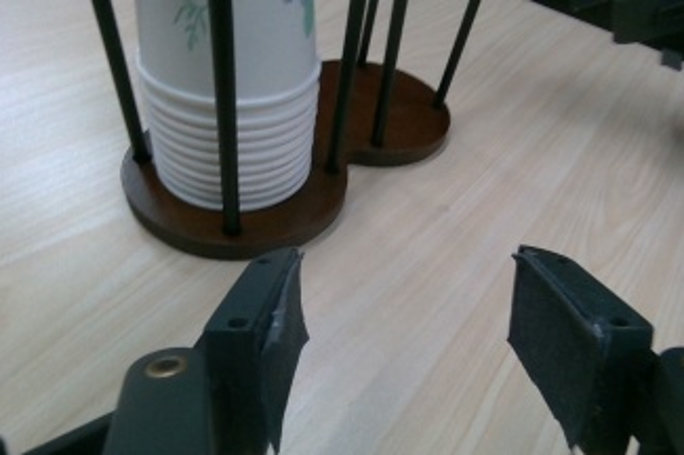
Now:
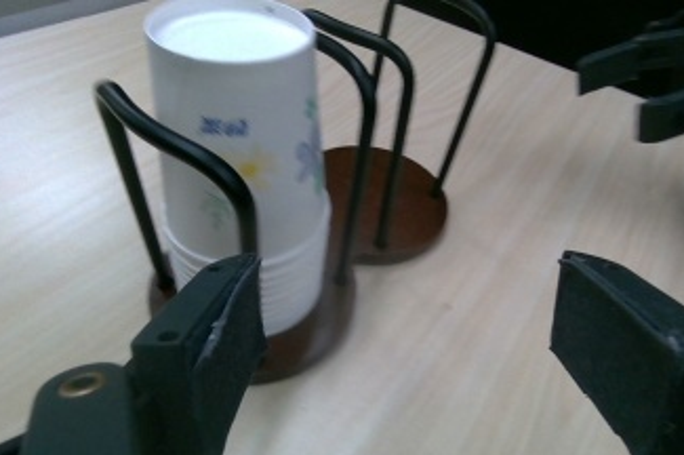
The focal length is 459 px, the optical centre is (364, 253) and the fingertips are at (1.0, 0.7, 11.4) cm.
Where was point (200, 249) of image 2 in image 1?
[173, 80]
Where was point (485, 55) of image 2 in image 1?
out of view
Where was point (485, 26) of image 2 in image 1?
out of view
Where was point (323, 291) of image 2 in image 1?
[311, 175]
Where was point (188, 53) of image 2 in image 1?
out of view
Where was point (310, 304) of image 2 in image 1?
[296, 182]
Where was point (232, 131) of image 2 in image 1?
out of view
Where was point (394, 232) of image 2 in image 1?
[391, 134]
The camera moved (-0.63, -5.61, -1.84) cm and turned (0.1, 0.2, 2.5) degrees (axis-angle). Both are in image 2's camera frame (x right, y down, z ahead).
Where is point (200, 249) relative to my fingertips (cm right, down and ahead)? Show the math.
Match in image 1: (173, 80)
Lens distortion: small
With the camera's turn undone = (173, 80) rotated by (-0.1, -0.2, -2.5) degrees = (164, 89)
Shift in y = 89 − 249 = -160 px
Pixels from centre = 89 − 253 = -164 px
Depth = (focal length × move down − pixels from centre × move ahead) / shift = (459 × (-5.61) − (-164) × (-1.84)) / (-160) = (-2574.99 − 301.76) / (-160) = -2876.75 / (-160) = 18.0 cm
Right of the camera = (x − centre x) × depth / focal length = (200 − 364) × 18.0 / 459 = -6.4 cm
Down from the camera = (y − centre y) × depth / focal length = (249 − 253) × 18.0 / 459 = -0.2 cm
Offset = (right, down, depth) − fingertips = (-6.4, -0.2, 18.0) − (1.0, 0.7, 11.4) = (-7.4, -0.9, 6.6) cm
Is that point where the fingertips would close? no
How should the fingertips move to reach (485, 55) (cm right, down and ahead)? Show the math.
Match in image 1: out of view, so can't triangulate
Depth by eye ≈ 24.2 cm
Right of the camera = (x − centre x) × depth / focal length = (485 − 364) × 24.2 / 459 = 6.4 cm
Down from the camera = (y − centre y) × depth / focal length = (55 − 253) × 24.2 / 459 = -10.4 cm
Offset = (right, down, depth) − fingertips = (6.4, -10.4, 24.2) − (1.0, 0.7, 11.4) = (5.4, -11.1, 12.8) cm
Is that point where the fingertips would close? no
